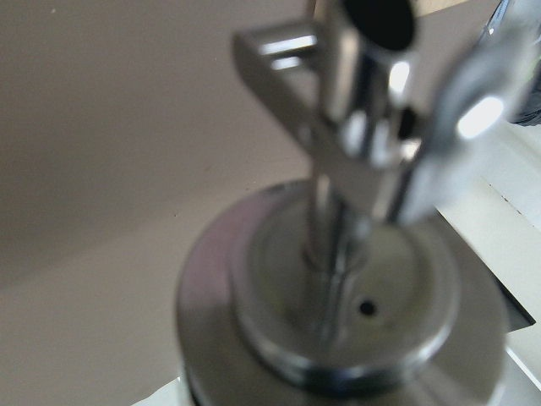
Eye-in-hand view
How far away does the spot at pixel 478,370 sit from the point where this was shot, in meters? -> Roughly 0.139 meters.
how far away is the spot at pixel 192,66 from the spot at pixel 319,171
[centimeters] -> Roughly 21.5 centimeters.
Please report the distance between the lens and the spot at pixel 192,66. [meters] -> Roughly 0.292 meters.
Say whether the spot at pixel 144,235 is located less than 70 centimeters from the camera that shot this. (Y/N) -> Y.
